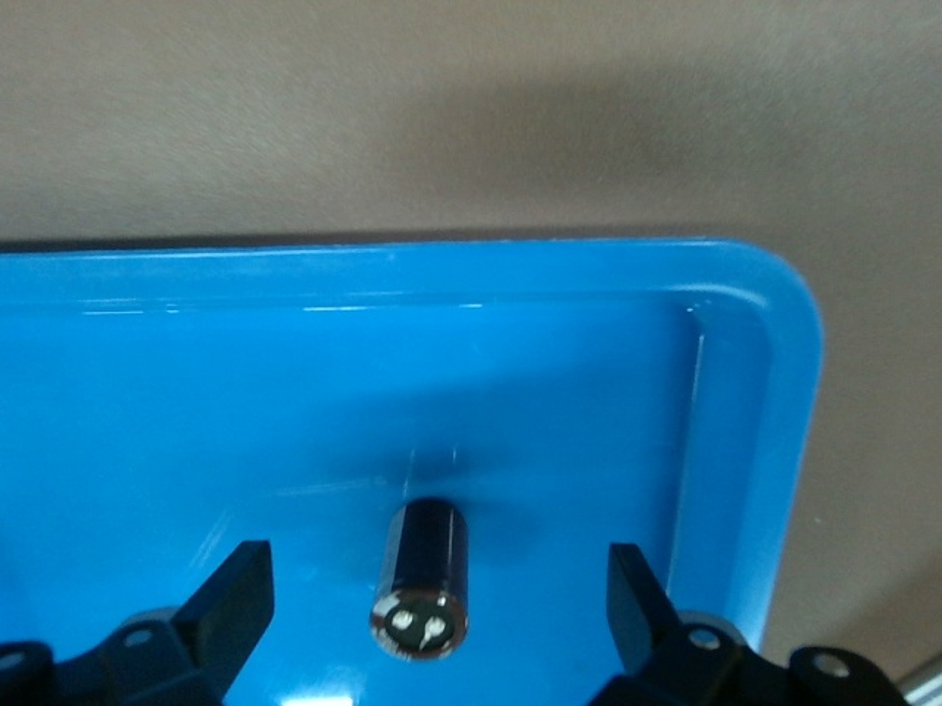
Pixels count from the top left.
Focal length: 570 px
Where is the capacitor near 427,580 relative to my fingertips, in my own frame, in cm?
left 0.4cm / down 0.7cm / forward 1.0cm
